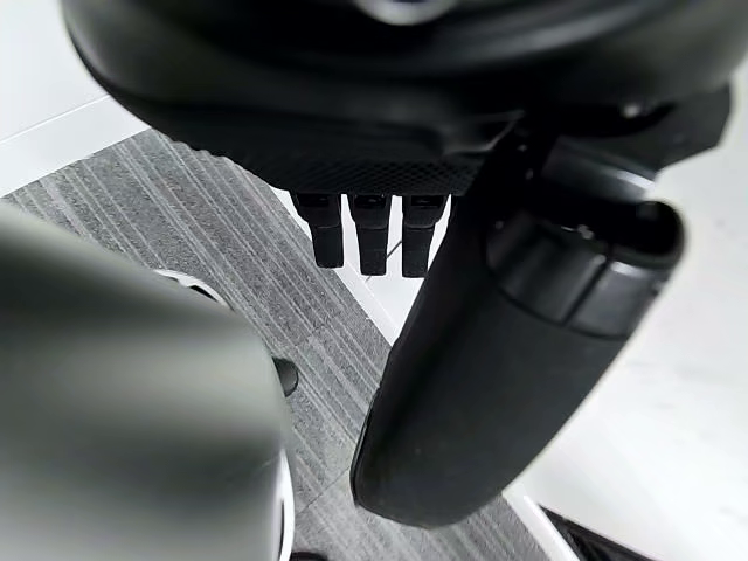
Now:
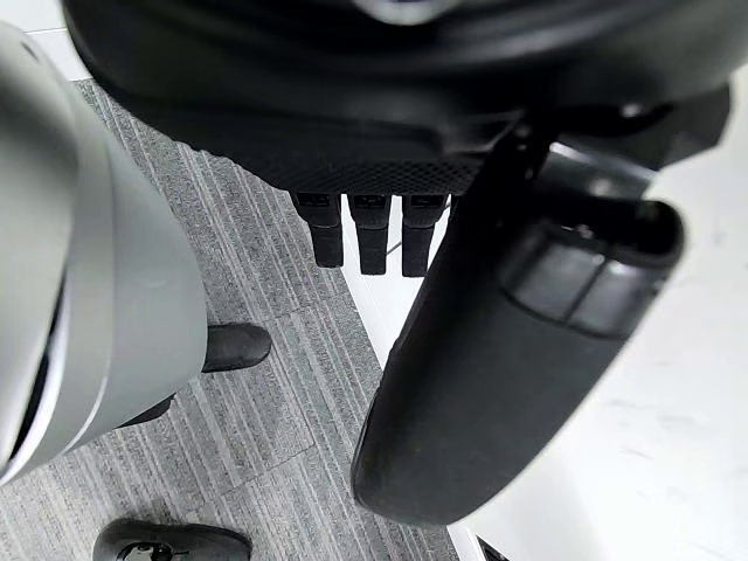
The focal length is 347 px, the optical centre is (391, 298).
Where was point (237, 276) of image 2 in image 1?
[249, 316]
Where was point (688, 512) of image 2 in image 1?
[724, 452]
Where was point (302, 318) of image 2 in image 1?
[319, 339]
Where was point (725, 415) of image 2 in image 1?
[734, 362]
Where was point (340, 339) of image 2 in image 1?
[360, 349]
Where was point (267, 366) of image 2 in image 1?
[299, 393]
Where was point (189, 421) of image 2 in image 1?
hidden
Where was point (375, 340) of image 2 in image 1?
hidden
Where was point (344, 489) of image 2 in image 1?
hidden
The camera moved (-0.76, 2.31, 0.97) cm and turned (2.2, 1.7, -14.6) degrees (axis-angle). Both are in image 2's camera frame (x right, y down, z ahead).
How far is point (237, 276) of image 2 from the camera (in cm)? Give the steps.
In image 1: (249, 316)
Lens distortion: small
Without the rotation = (249, 316) rotated by (-2.2, -1.7, 14.6) degrees = (235, 291)
Shift in y = 291 − 276 = 15 px
Pixels from centre = 291 − 298 = -7 px
Depth = (focal length × move down − pixels from centre × move ahead) ÷ shift = (347 × 2.31 − (-7) × 0.97) ÷ 15 = (801.57 − (-6.79)) ÷ 15 = 808.36 ÷ 15 = 53.9 cm
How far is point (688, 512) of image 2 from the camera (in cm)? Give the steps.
In image 1: (724, 452)
Lens distortion: small
Without the rotation = (724, 452) rotated by (-2.2, -1.7, 14.6) degrees = (661, 542)
Shift in y = 542 − 512 = 30 px
Pixels from centre = 542 − 298 = 244 px
Depth = (focal length × move down − pixels from centre × move ahead) ÷ shift = (347 × 2.31 − 244 × 0.97) ÷ 30 = (801.57 − 236.68) ÷ 30 = 564.89 ÷ 30 = 18.8 cm
